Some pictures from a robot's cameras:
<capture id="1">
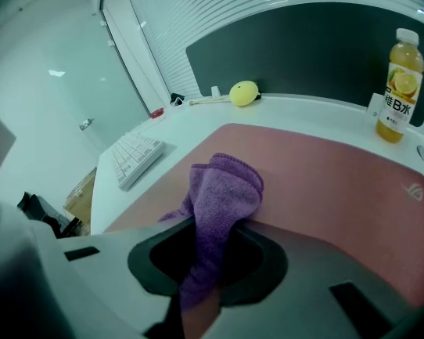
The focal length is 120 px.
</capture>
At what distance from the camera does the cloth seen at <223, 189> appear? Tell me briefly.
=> It's 9.7 centimeters away.
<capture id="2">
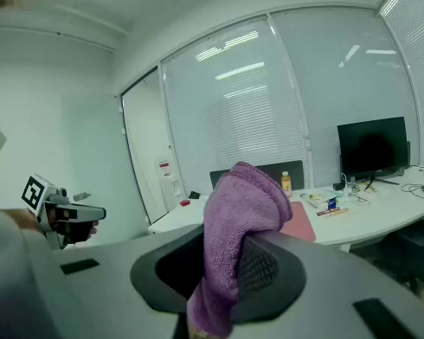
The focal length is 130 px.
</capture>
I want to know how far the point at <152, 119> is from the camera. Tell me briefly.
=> It's roughly 233.7 centimeters from the lens.
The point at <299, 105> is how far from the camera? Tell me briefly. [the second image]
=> Depth: 79.4 centimeters.
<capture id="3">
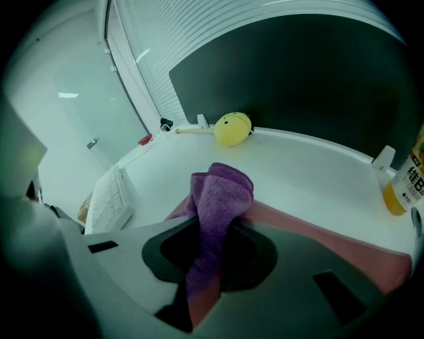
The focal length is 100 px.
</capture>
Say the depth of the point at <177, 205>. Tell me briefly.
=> Roughly 15.6 centimeters.
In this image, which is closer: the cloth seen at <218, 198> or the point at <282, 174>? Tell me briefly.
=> The cloth seen at <218, 198>, by the look of it.
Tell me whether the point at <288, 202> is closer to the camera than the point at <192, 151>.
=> yes
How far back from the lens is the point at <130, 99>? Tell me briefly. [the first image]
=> The camera is 122.9 centimeters from the point at <130, 99>.
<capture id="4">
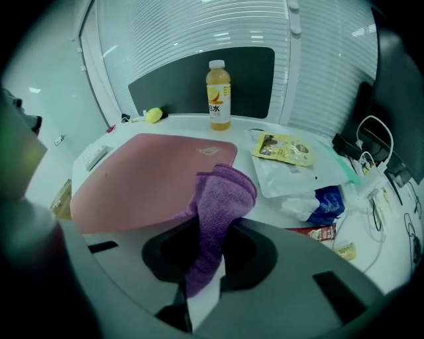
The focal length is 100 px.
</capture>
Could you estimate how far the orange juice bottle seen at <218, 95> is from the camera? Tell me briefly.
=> The depth is 22.7 centimeters.
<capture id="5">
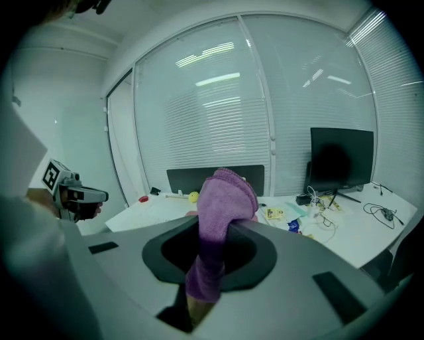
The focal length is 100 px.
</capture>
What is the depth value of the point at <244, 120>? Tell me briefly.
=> That's 60.0 centimeters.
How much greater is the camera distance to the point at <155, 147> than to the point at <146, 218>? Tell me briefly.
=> Around 32.7 centimeters deeper.
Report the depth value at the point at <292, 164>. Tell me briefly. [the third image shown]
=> I'd say 14.7 centimeters.
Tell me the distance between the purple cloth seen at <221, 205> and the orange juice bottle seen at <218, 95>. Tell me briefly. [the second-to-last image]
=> About 26.3 centimeters, straight-line.
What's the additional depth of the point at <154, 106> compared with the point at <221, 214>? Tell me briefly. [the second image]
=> The point at <154, 106> sits 221.9 centimeters further back.
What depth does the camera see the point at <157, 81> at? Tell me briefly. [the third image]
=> Depth: 38.5 centimeters.
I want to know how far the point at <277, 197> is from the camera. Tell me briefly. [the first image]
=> 12.1 centimeters.
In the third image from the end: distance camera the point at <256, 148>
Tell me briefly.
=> The depth is 20.3 centimeters.
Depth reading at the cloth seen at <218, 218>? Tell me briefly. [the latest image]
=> Depth: 8.8 centimeters.
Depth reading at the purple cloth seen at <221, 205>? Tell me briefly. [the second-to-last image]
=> Roughly 9.1 centimeters from the viewpoint.
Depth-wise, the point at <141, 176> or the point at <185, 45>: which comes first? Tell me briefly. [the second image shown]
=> The point at <185, 45> is nearer.
